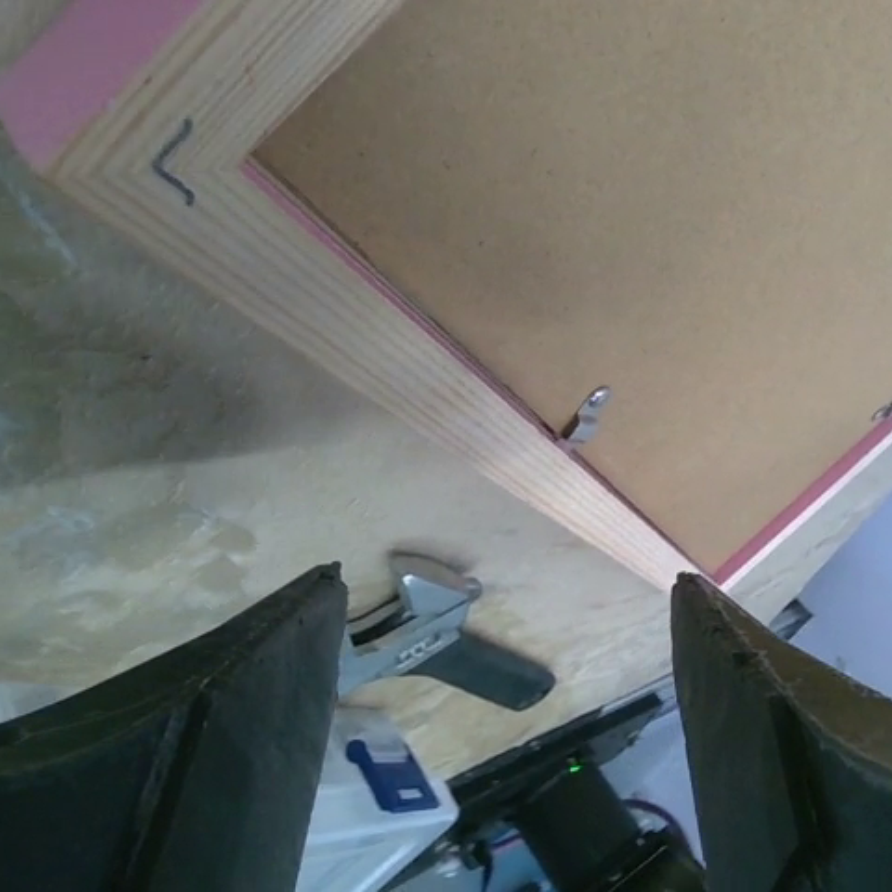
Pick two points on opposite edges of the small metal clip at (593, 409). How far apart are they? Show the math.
True span ≈ 2.0 cm
Edges: (567, 449), (608, 387)
Span in pixels = √((608 − 567)² + (449 − 387)²) = 74 px
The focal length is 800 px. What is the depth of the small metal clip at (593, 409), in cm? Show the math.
Distance from the camera = focal length × true span / span in pixels = 800 × 2.0 / 74 = 21.6 cm
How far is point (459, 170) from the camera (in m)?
0.133
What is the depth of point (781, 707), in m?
0.083
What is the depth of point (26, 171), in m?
0.099
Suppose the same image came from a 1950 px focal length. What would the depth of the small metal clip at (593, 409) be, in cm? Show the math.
Distance from the camera = focal length × true span / span in pixels = 1950 × 2.0 / 74 = 52.7 cm
